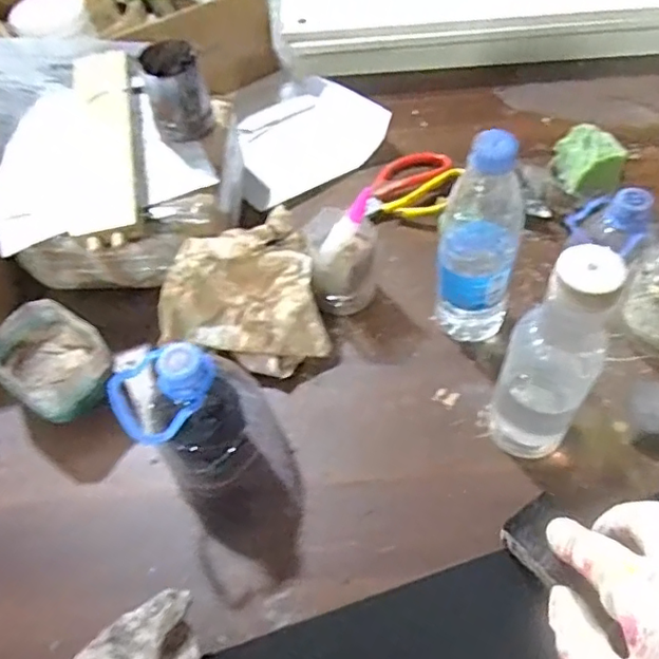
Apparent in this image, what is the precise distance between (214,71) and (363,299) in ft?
1.315

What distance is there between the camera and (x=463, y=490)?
50.3 centimetres

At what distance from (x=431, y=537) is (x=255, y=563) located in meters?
0.142

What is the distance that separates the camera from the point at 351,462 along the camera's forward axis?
52.4cm

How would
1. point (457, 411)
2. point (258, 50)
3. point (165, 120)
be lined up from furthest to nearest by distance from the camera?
point (258, 50), point (165, 120), point (457, 411)

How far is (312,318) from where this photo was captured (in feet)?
1.827

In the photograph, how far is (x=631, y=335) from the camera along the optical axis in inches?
22.06

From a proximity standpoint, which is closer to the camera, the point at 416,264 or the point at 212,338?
the point at 212,338

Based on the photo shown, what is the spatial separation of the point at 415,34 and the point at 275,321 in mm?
470

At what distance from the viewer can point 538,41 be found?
77.7 cm

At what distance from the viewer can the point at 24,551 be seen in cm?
49.1

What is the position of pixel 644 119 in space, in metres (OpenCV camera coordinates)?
(0.375, -0.250, 0.723)

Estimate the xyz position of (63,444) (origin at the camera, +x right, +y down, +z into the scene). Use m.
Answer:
(-0.246, 0.106, 0.563)

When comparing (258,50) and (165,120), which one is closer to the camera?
(165,120)

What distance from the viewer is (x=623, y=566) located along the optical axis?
260mm

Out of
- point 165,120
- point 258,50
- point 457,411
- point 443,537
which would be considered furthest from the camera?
point 258,50

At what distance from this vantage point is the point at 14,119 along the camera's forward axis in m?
0.640

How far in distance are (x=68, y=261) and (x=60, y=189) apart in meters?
0.073

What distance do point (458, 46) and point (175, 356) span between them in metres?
0.602

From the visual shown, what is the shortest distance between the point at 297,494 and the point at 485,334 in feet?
0.753

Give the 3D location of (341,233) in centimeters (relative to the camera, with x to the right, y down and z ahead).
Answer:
(1.1, -9.0, 57.2)

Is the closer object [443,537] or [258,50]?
[443,537]

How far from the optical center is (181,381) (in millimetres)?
423
